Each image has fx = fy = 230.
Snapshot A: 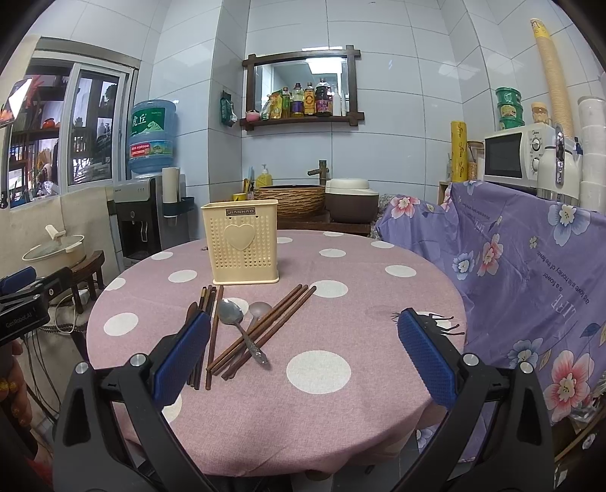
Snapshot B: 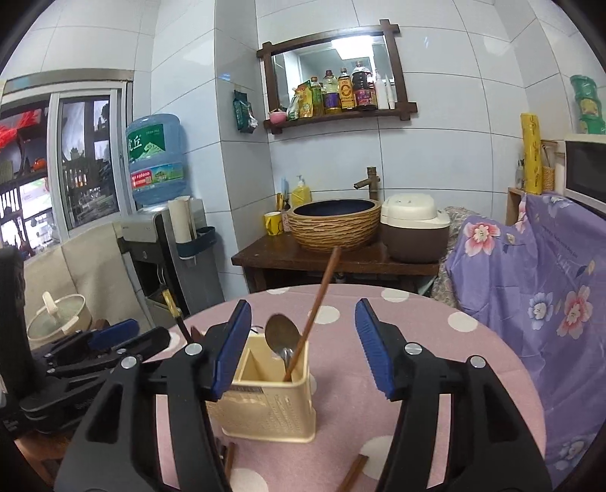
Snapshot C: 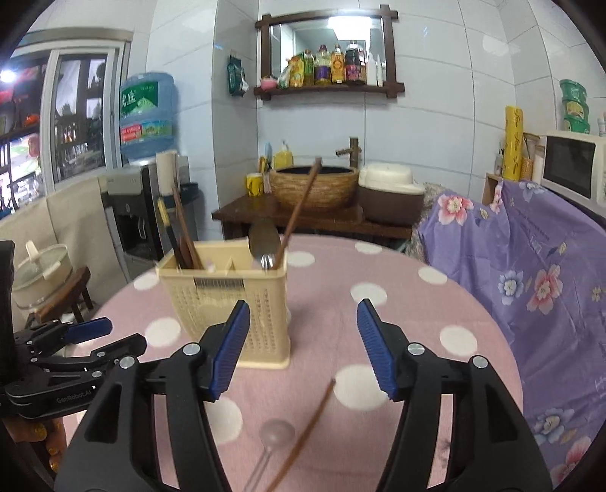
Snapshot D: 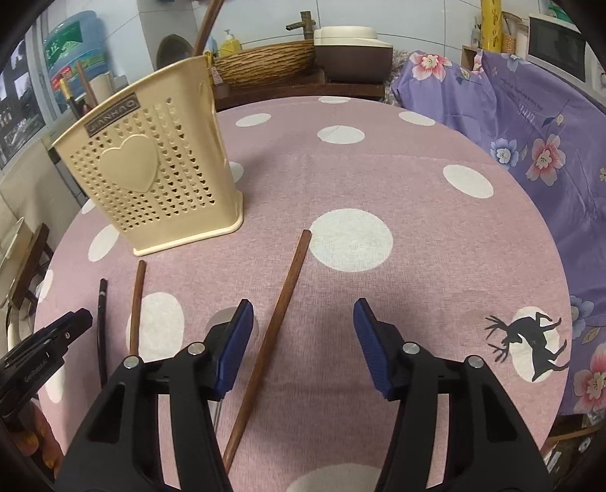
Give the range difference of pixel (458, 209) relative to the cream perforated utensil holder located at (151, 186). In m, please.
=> 0.044 metres
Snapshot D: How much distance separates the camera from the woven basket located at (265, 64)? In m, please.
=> 0.557 metres
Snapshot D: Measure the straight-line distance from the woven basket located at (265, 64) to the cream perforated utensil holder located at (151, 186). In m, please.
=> 0.651 metres
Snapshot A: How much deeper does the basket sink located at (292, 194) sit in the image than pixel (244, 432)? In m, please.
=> 0.876 metres
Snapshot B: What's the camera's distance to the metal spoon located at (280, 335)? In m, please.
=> 0.231 metres
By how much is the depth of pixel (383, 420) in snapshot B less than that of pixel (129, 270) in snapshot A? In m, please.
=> 0.244 metres
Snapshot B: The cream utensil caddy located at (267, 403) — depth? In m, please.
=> 0.190 metres
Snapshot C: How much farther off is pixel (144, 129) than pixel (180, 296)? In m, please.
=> 0.471 metres
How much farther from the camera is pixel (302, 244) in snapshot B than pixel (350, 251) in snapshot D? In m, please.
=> 0.723 metres
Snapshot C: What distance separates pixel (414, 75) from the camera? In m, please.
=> 0.835 metres
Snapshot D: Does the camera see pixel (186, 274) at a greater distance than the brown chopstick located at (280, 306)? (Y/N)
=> Y
